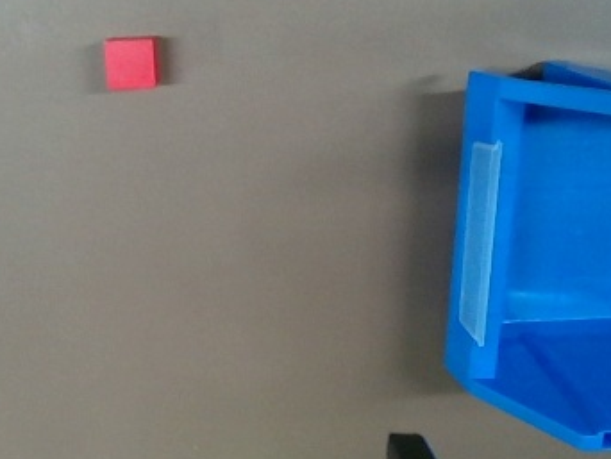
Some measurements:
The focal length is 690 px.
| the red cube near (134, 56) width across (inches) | 1.5 |
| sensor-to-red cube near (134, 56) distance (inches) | 19.6 |
